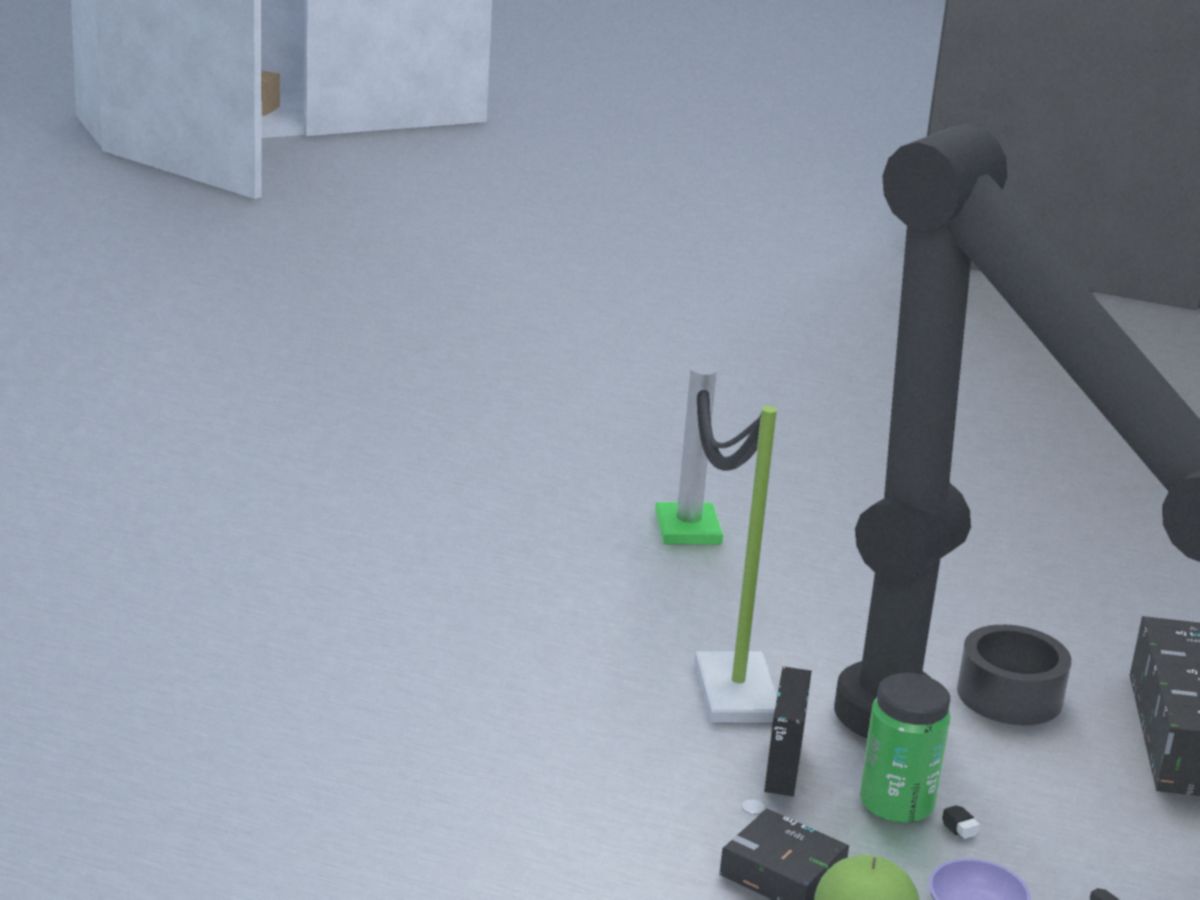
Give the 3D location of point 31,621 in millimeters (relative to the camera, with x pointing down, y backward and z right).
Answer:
(161, -1960, -533)

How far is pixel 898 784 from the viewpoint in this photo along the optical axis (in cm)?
174.4

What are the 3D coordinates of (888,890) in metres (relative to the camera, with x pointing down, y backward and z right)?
(0.331, -1.571, 0.217)

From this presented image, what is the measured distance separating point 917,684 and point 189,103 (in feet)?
5.557

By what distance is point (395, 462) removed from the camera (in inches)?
90.79

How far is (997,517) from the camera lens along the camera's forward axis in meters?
2.285

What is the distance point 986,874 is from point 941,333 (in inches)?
17.40

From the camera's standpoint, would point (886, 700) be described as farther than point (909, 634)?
No

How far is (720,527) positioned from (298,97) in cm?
154.4

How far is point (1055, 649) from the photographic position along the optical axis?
194.7cm

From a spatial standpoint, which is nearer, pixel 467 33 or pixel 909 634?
pixel 909 634

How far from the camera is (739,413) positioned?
248.2cm

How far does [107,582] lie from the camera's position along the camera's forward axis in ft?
6.672

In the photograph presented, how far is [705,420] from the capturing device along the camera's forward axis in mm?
2107

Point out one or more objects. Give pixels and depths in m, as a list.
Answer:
- box (780, 857): 1.667 m
- jar (905, 748): 1.728 m

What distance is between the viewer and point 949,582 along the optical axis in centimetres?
214.7

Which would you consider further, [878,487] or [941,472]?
[878,487]

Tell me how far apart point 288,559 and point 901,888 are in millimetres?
782
